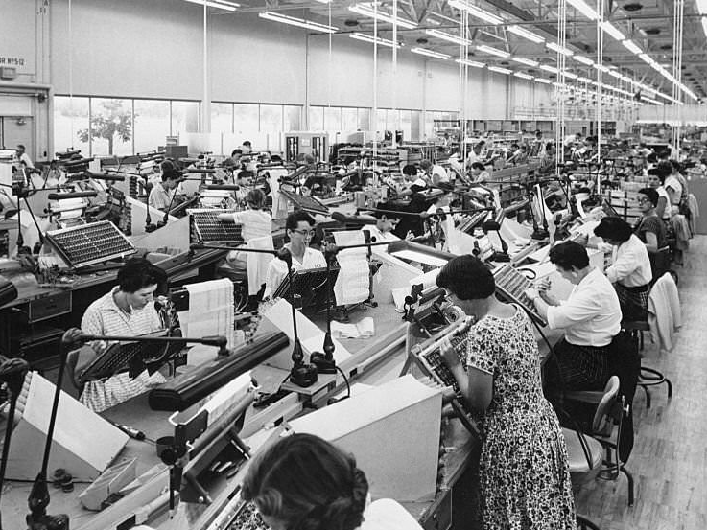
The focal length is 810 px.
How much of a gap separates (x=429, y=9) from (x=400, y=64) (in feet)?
27.0

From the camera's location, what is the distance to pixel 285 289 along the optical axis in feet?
15.2

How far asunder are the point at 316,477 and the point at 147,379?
2.16 metres

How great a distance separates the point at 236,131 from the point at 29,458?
62.8 ft

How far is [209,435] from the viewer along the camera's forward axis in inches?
88.1

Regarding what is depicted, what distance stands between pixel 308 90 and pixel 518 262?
18118 millimetres

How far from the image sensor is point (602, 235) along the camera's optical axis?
6.18 m

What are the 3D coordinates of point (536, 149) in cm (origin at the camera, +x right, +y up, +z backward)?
(470, 295, -2071)

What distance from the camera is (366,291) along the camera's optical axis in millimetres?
5200

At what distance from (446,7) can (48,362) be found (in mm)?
18148

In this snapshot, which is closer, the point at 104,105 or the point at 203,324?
the point at 203,324

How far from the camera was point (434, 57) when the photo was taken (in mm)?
30065

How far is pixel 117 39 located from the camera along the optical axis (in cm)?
1697

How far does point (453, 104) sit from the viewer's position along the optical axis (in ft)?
110

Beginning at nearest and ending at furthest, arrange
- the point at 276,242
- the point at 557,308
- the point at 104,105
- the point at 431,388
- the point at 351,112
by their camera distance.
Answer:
the point at 431,388 < the point at 557,308 < the point at 276,242 < the point at 104,105 < the point at 351,112

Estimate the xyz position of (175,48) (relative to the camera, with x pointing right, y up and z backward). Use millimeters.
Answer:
(-4062, 4933, -18573)

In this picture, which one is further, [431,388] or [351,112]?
[351,112]

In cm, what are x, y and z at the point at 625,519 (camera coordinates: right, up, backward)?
(145, -136, -424)

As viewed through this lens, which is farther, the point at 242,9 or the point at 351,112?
the point at 351,112

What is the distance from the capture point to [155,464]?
273 centimetres

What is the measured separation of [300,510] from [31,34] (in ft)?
51.0

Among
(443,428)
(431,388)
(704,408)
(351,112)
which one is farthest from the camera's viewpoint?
(351,112)

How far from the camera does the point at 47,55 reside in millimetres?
15496
